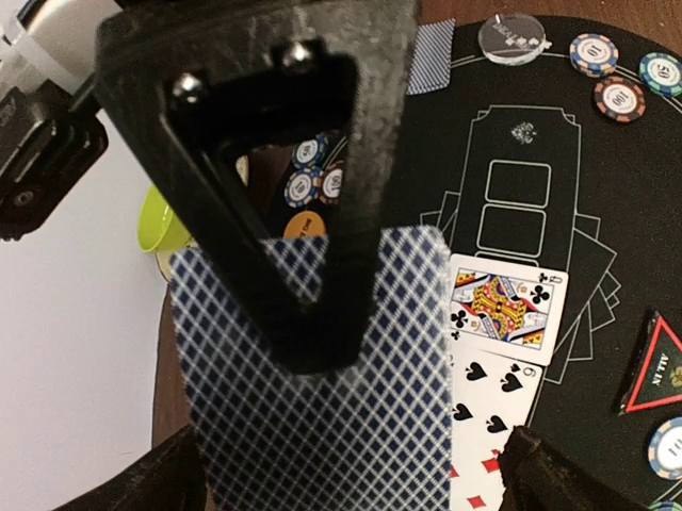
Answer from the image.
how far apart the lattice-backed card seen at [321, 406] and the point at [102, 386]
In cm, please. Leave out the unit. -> 47.4
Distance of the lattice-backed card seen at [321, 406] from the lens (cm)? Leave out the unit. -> 7.5
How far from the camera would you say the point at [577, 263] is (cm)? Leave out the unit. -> 20.2
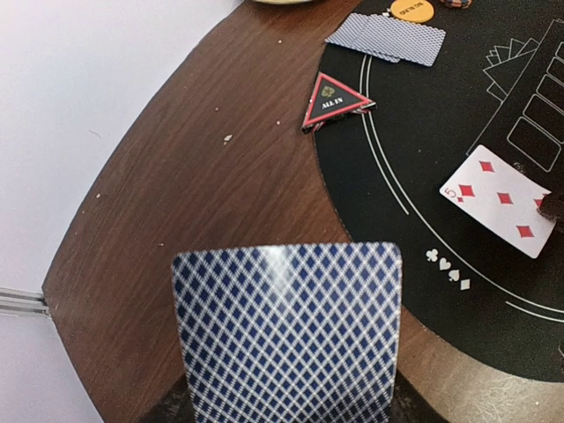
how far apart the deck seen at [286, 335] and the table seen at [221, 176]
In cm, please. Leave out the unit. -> 22.9
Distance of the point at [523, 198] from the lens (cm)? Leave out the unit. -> 17.3
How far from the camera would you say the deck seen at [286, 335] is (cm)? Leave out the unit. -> 6.9
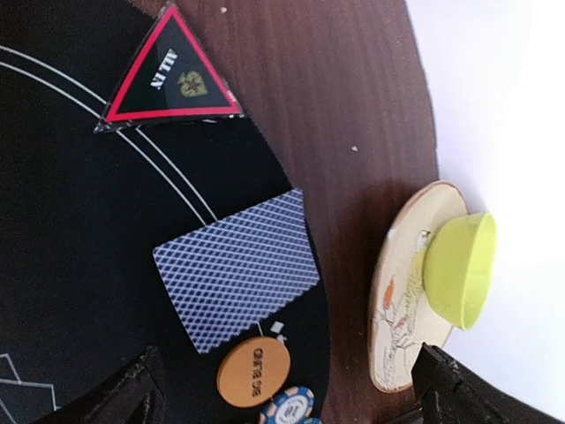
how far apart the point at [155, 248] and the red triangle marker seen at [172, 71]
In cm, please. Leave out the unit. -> 7.6
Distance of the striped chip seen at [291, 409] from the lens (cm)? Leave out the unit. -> 17.3
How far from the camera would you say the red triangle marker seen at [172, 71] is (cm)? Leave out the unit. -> 11.1
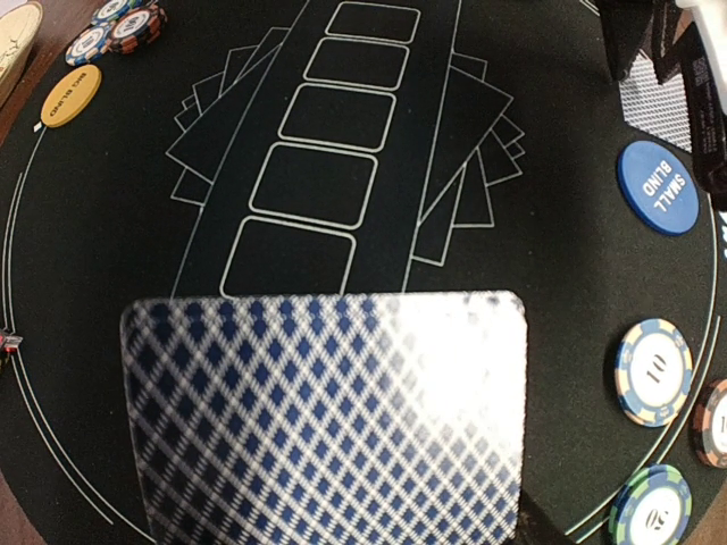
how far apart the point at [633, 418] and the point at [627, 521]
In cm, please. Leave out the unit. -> 4.1
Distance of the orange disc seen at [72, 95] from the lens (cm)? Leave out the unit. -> 16.5
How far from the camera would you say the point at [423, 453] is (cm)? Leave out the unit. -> 5.3
